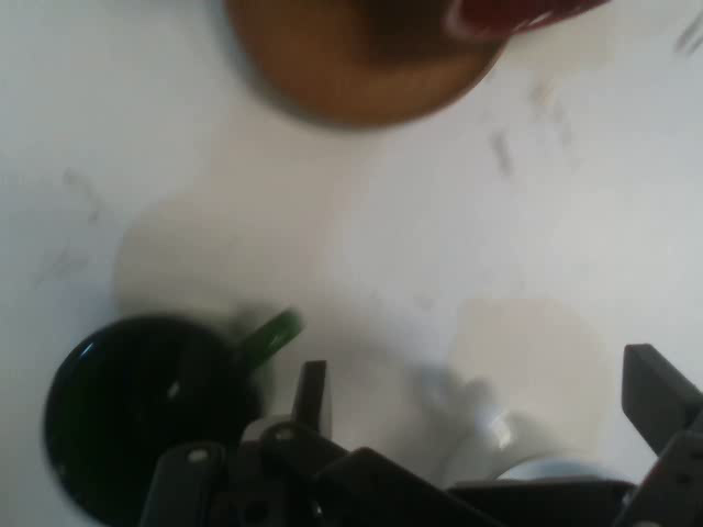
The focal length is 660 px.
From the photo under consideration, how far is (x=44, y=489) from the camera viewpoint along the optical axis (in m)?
0.349

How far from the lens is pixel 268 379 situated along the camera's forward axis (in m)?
0.351

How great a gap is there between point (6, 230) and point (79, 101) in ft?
0.252

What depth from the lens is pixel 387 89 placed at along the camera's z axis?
0.341m

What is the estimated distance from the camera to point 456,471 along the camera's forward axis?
1.145ft

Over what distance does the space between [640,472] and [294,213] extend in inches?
8.93

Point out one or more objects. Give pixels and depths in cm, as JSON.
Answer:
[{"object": "green mug", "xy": [138, 417], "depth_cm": 32.1}, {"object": "white mug", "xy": [511, 446], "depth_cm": 35.0}]

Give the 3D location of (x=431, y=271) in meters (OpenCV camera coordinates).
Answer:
(0.042, 0.005, 0.351)

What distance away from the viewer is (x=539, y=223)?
1.148 feet

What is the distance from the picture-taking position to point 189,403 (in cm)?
32.3

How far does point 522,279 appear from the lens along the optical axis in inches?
13.79

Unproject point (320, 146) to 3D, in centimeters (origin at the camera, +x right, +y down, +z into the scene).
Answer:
(-1.7, -6.1, 35.0)

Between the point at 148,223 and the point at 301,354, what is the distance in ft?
0.346

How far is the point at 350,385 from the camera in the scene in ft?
1.153

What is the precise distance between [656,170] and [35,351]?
0.337m
